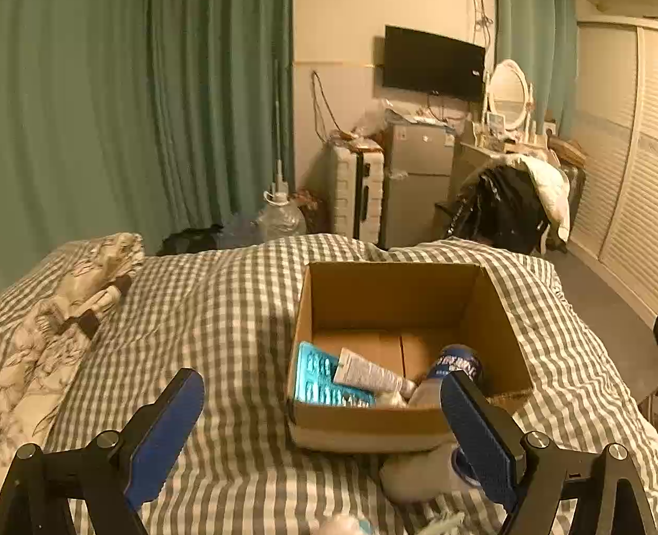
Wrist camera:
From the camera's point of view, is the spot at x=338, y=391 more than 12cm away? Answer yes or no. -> Yes
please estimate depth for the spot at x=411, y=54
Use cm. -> It's about 166.9cm away.
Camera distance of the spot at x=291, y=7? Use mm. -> 1513mm.
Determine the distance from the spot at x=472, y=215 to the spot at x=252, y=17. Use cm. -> Close to 175.9cm.
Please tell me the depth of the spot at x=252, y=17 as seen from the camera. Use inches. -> The depth is 60.9in.
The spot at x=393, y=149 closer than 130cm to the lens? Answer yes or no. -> No
